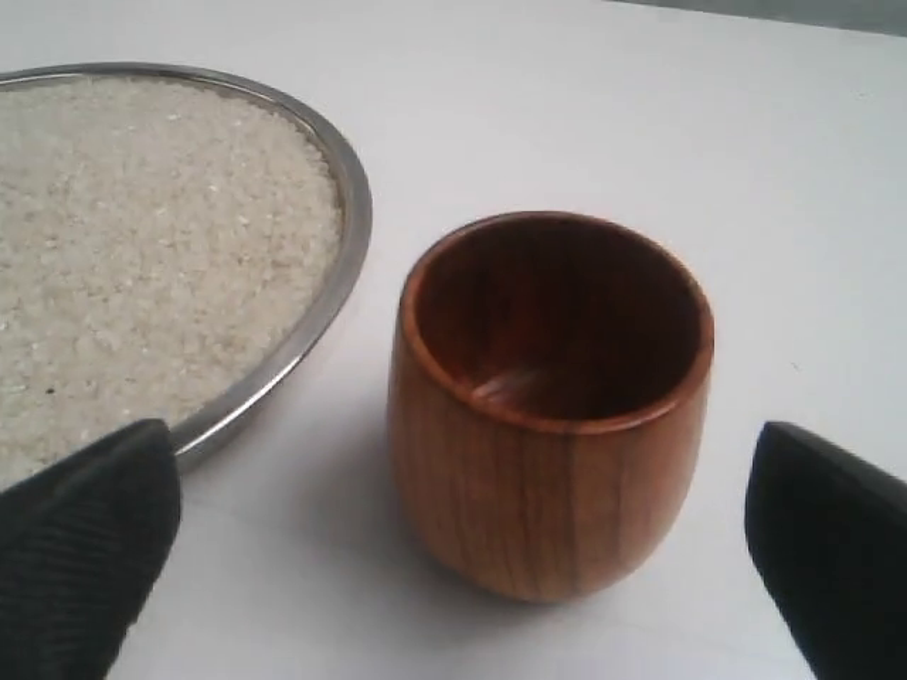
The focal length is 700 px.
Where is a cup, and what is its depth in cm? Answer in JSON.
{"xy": [546, 425], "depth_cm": 12.6}
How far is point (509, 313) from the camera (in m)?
0.185
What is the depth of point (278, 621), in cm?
17.8
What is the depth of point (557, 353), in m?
0.192
